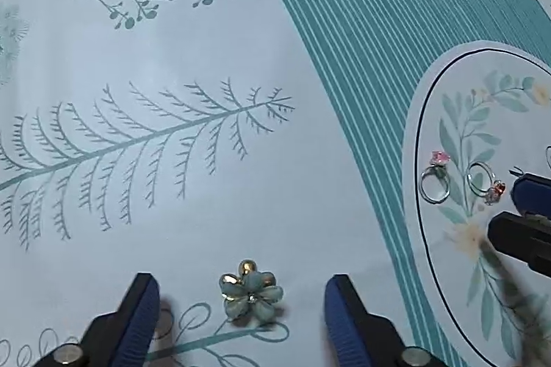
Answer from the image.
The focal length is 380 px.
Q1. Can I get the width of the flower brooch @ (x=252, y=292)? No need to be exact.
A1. 2 centimetres

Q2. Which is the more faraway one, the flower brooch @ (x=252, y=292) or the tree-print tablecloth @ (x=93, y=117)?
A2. the tree-print tablecloth

